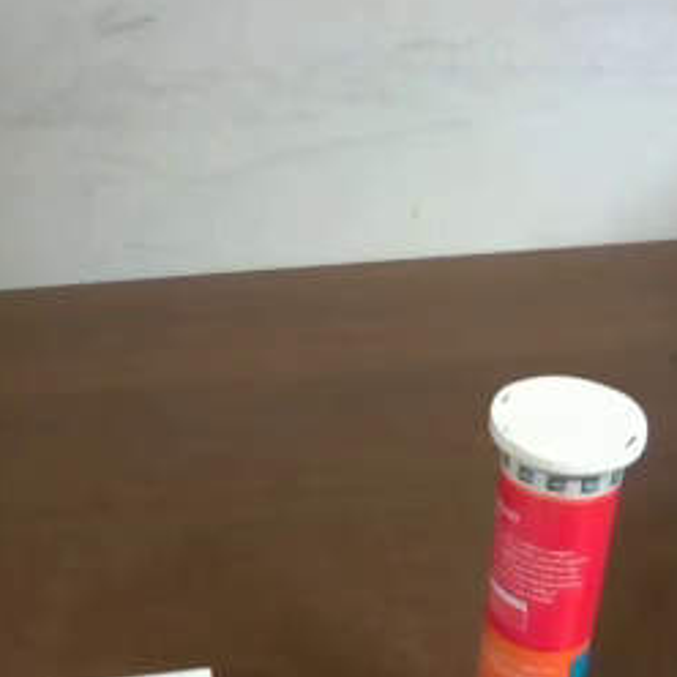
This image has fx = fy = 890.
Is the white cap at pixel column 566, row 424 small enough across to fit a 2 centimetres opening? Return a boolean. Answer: False
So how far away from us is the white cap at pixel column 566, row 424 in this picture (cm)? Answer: 20.0 centimetres from the camera.
